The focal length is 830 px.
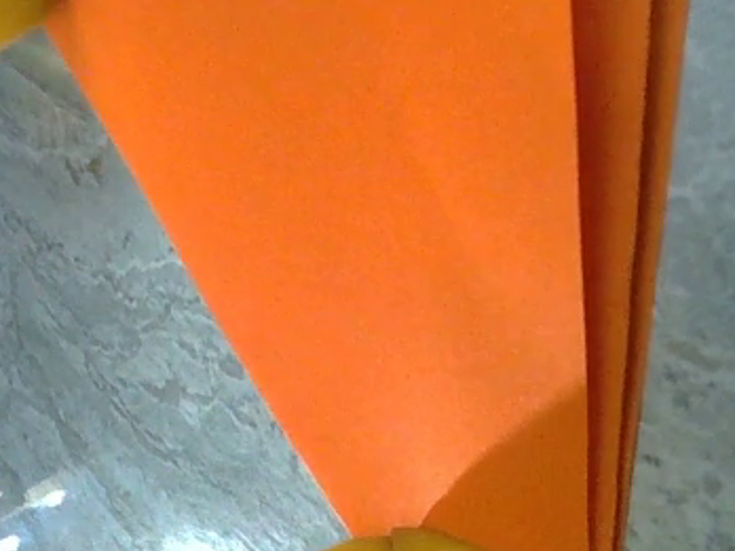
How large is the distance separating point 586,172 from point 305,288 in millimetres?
38

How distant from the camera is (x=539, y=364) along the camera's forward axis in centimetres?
7.1

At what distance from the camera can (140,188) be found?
0.376 ft

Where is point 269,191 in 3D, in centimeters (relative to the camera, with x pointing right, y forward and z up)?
(-1.1, 9.1, 0.9)

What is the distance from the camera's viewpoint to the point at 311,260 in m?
0.09

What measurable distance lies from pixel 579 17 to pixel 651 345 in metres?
0.03

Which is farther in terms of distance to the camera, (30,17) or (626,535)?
(30,17)

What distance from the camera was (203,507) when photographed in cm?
12.9

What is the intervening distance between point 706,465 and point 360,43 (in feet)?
0.15

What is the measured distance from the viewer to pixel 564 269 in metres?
0.07

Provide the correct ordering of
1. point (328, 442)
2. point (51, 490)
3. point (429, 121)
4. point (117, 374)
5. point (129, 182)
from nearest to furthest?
1. point (429, 121)
2. point (328, 442)
3. point (129, 182)
4. point (117, 374)
5. point (51, 490)

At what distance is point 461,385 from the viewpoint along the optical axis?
0.08m

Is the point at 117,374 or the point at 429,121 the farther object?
the point at 117,374

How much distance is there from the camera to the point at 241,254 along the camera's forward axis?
99 mm

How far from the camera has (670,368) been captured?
0.06 m

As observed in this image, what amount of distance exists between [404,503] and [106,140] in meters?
0.07

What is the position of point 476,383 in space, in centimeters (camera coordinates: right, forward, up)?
(1.0, 7.6, -1.0)

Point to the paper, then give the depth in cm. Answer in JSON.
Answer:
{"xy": [385, 220], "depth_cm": 7.9}
